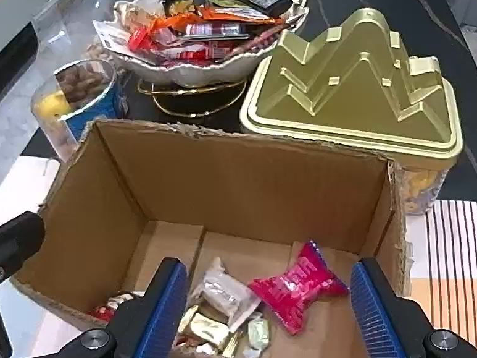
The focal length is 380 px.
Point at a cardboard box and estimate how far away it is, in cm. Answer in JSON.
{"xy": [141, 193], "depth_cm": 34.8}
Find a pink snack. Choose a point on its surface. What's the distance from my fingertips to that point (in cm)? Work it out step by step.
Where the fingertips would meet: at (272, 268), depth ≈ 12.9 cm
Pink snack: at (310, 279), depth ≈ 30.3 cm
Ahead = object depth − fingertip depth = 30.3 − 12.9 = 17.4 cm
Right of the fingertips ≈ 3.3 cm
Down from the fingertips ≈ 6.0 cm
Straight-line distance = √(ahead² + right² + down²) = √(17.4² + 3.3² + 6.0²) = 18.7 cm
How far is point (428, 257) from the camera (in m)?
0.356
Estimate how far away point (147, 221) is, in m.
0.386
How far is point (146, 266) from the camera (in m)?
0.350
